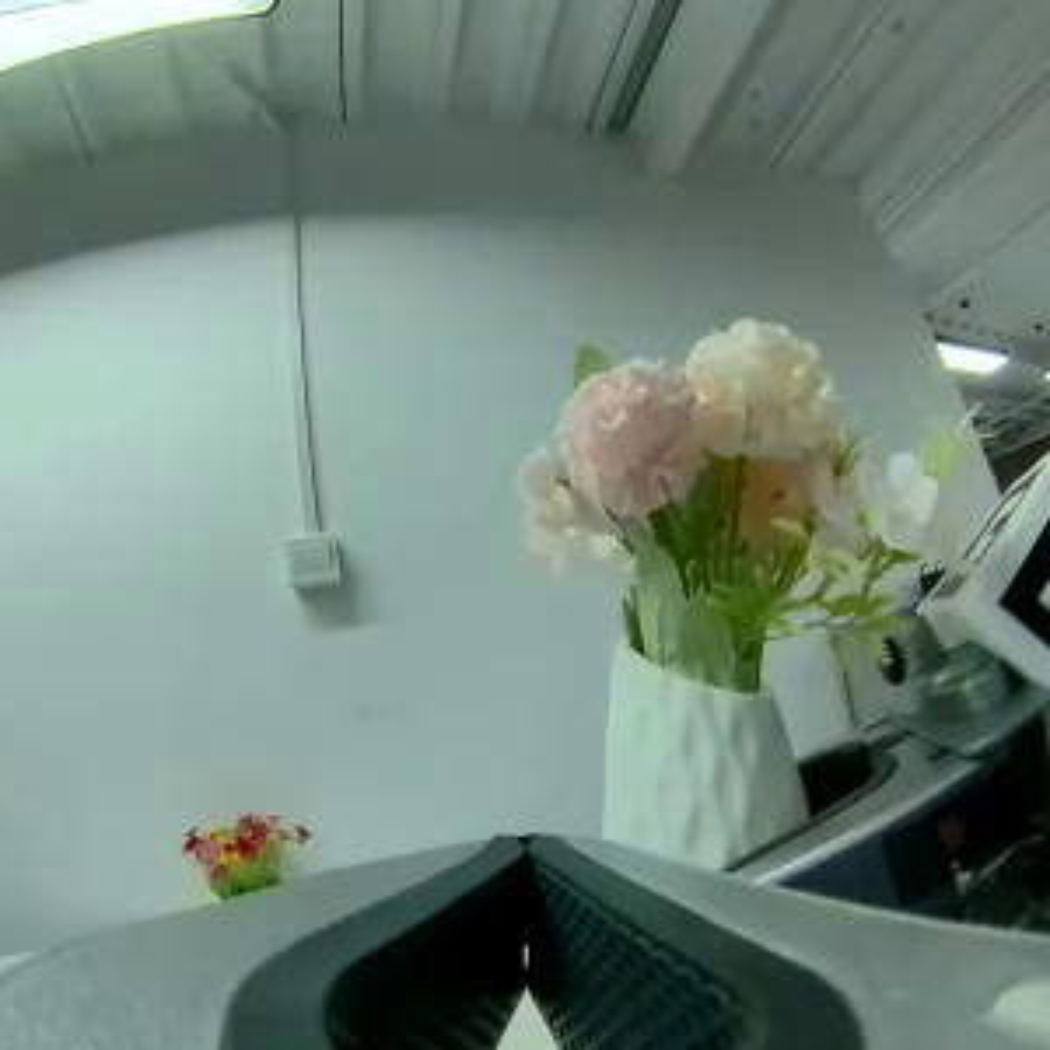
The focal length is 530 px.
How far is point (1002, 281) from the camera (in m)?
2.32
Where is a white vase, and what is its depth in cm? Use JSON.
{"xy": [705, 785], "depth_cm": 15.2}
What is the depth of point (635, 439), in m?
0.14
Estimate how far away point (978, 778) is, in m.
0.11
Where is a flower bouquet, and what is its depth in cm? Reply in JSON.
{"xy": [239, 859], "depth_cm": 65.4}
